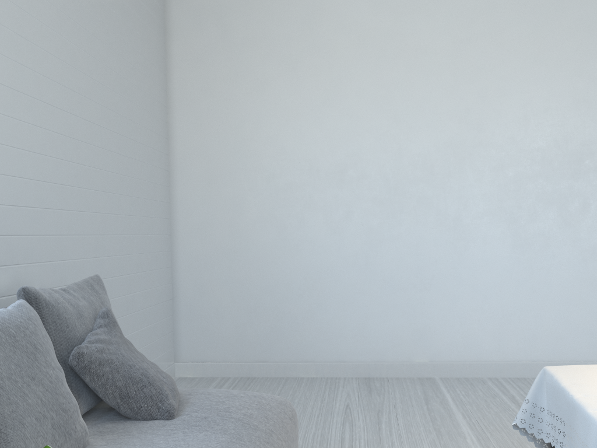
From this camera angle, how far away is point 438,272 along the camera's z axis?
4523 millimetres

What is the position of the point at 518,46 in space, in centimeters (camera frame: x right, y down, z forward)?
(190, -160, 445)

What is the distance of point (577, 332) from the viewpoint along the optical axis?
14.4 ft

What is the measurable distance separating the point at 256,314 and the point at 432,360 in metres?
1.60

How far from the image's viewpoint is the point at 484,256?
14.7ft

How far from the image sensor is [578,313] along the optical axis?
4.40 m

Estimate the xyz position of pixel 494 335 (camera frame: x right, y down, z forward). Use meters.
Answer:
(1.69, 0.88, 4.47)

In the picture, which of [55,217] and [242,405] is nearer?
[242,405]

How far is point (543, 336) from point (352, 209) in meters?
1.96

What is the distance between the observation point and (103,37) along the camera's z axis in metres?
3.60

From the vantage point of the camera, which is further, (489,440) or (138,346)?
(138,346)

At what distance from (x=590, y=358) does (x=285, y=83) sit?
3556 mm

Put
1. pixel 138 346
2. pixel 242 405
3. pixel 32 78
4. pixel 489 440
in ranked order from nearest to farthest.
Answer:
pixel 242 405 < pixel 32 78 < pixel 489 440 < pixel 138 346

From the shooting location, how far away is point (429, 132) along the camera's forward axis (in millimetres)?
4532

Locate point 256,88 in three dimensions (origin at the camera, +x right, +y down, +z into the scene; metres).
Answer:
(-0.38, -1.31, 4.70)

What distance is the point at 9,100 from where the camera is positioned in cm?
259

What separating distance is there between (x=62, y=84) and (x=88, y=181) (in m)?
0.61

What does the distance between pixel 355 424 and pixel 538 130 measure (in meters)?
2.90

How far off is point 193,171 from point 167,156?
28 centimetres

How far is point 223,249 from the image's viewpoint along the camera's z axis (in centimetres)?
473

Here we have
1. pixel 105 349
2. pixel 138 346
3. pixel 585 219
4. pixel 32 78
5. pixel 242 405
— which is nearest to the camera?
pixel 105 349

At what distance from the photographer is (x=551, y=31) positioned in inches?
174
